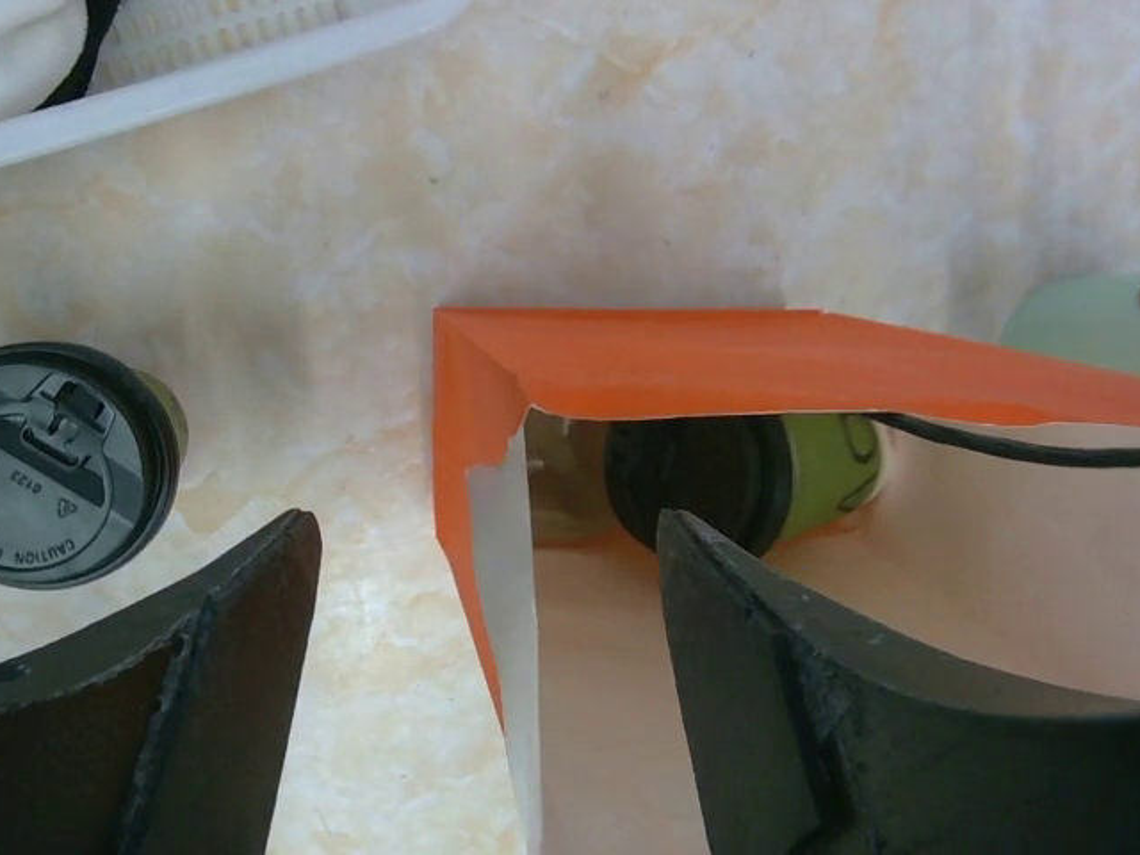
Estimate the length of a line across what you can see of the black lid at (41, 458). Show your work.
Physical size ≈ 8.5 cm
Edges: (41, 344), (41, 586)
Size in the image = 586 − 344 = 242 px
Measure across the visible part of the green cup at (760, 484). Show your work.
Physical size ≈ 11.6 cm
Edges: (609, 490), (877, 480)
Size in the image = √((877 − 609)² + (490 − 480)²) = 268 px
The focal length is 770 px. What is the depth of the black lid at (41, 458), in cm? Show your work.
Depth = focal length × physical size ÷ size in the image = 770 × 8.5 ÷ 242 = 27.0 cm
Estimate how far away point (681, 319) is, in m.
0.36
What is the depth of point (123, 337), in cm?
37.4
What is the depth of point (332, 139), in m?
0.38
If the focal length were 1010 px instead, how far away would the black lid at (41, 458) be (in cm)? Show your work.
Depth = focal length × physical size ÷ size in the image = 1010 × 8.5 ÷ 242 = 35.5 cm
